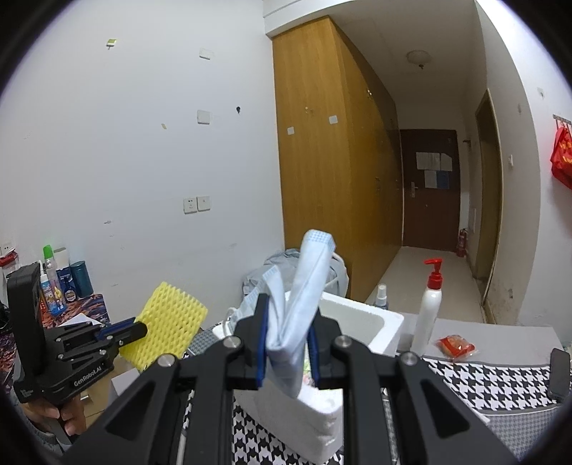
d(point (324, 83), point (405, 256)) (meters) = 2.73
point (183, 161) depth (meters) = 1.06
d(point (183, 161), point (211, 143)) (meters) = 0.22
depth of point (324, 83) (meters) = 1.26
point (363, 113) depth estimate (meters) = 1.53
